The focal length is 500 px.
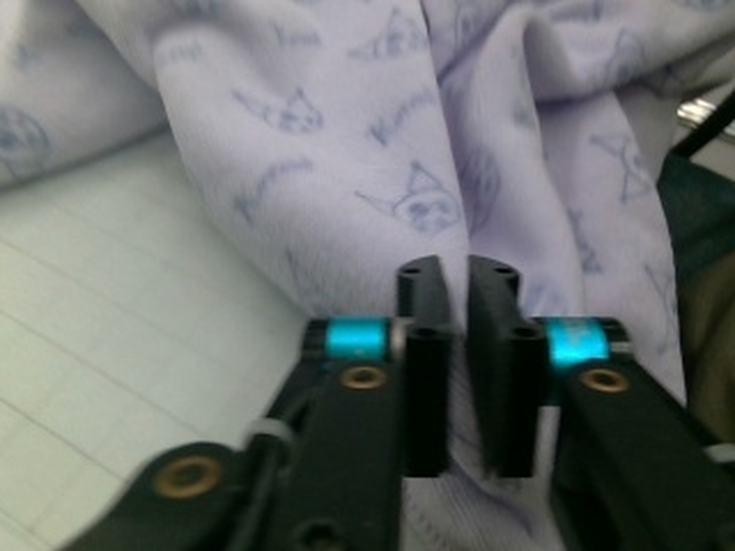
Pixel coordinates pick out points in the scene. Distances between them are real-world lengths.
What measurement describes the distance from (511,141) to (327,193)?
0.06m

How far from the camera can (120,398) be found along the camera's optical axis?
151mm

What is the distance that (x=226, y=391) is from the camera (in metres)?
0.15

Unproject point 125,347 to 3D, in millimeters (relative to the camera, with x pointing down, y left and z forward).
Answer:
(22, 74, 159)

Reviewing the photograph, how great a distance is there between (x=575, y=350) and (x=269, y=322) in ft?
0.35

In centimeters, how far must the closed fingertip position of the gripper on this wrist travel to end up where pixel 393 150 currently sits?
5.4

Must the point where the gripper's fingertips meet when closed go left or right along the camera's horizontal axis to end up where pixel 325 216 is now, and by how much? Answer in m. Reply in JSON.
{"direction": "left", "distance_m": 0.028}

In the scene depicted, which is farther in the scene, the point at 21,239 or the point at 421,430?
the point at 21,239

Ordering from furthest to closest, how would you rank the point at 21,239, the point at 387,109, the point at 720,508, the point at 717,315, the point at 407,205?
the point at 717,315 → the point at 21,239 → the point at 387,109 → the point at 407,205 → the point at 720,508

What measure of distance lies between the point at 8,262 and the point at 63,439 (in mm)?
70

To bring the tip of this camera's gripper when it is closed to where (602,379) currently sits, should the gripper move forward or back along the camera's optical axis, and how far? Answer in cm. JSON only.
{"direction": "back", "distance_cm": 4.3}

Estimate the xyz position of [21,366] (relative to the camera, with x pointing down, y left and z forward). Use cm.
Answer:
(2.7, 10.3, 15.7)

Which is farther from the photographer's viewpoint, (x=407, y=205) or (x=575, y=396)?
(x=407, y=205)

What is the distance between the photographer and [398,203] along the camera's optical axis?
12.8 centimetres

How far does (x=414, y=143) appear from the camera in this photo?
0.14 meters

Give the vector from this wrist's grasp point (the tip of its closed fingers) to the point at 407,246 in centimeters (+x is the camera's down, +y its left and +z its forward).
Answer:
(-1.4, 0.8, 0.5)

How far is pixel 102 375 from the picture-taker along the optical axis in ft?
0.51

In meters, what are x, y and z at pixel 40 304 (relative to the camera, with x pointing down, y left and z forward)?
(0.009, 0.105, 0.168)

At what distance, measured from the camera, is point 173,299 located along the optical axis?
16.7cm

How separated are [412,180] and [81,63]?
144mm

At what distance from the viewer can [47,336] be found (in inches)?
6.38

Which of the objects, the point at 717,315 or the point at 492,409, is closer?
the point at 492,409

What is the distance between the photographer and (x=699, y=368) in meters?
0.21

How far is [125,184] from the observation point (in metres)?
0.19

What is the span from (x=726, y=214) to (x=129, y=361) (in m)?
0.32

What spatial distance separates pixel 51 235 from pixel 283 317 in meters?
0.09

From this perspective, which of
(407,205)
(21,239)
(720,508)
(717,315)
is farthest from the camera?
(717,315)
